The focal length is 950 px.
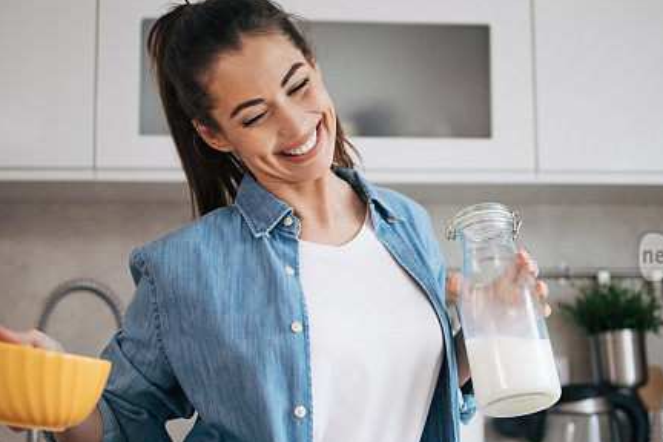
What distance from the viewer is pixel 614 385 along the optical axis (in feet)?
7.43

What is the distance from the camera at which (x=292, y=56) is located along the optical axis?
4.07 feet

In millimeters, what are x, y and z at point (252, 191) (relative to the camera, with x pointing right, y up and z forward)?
(-106, 40, 1287)

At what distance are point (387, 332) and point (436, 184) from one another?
3.39ft

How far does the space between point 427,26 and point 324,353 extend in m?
1.19

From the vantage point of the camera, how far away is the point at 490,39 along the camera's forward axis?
2.16 meters

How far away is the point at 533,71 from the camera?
7.09 feet

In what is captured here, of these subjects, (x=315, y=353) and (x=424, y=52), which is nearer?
(x=315, y=353)

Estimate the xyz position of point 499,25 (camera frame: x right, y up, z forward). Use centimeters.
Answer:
(38, 44, 217)

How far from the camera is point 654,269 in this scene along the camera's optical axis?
8.05ft

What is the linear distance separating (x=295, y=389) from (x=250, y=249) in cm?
20

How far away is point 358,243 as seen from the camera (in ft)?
4.19

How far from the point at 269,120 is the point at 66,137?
3.39 feet

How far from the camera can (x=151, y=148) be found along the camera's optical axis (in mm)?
2111

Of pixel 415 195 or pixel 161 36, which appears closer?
pixel 161 36

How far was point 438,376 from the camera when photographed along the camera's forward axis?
1.21 m

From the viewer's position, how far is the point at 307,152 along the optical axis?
123cm

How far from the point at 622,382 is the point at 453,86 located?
0.82 metres

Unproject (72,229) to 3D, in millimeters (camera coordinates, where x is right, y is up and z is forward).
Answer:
(-663, -23, 2466)

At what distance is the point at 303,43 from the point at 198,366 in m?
0.45
